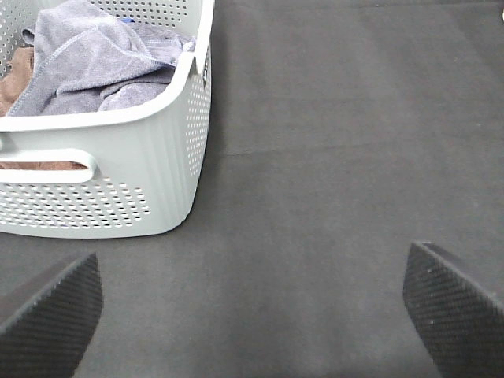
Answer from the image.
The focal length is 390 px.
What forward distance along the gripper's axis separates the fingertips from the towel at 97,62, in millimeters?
around 361 mm
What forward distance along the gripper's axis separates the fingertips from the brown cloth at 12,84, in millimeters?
around 356 mm
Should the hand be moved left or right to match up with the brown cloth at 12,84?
left
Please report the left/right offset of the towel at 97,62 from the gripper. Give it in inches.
left: 6.6 in
